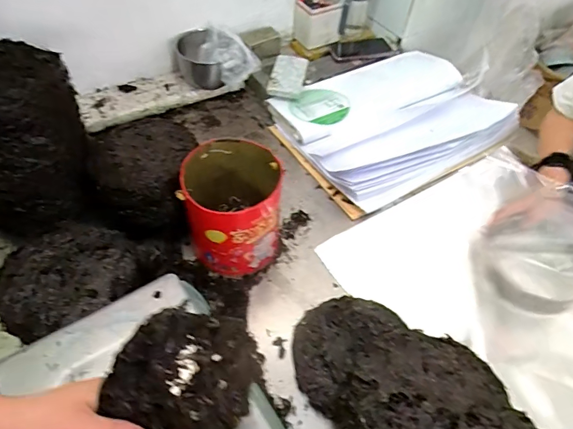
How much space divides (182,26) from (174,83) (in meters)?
0.29

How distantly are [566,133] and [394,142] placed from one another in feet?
1.15

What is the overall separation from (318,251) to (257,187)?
173 millimetres

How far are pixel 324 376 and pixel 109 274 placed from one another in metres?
0.37

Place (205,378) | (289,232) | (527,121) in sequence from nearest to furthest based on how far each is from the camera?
(205,378) < (289,232) < (527,121)

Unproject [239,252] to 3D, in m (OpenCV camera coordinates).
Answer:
(-0.080, 0.064, 0.684)

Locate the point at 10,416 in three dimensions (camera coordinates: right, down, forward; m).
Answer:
(-0.216, 0.158, 0.311)

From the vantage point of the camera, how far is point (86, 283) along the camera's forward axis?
61.6 centimetres

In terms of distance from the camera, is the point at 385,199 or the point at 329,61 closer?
the point at 385,199

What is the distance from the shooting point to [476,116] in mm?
1053

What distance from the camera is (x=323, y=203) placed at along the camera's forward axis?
2.840 ft

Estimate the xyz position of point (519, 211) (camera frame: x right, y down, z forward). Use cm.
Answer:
(43.2, -0.4, 77.4)

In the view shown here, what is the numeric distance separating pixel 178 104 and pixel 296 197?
1.363 feet

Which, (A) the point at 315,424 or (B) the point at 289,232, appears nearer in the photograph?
(A) the point at 315,424

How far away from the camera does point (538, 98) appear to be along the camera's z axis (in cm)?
179.2

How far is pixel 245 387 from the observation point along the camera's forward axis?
37.4 centimetres

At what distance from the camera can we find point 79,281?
2.014 feet

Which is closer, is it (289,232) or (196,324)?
(196,324)

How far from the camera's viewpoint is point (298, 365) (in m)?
0.64

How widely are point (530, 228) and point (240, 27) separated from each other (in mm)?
948

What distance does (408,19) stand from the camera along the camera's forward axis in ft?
3.81

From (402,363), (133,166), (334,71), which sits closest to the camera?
(402,363)

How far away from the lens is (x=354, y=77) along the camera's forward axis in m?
1.10
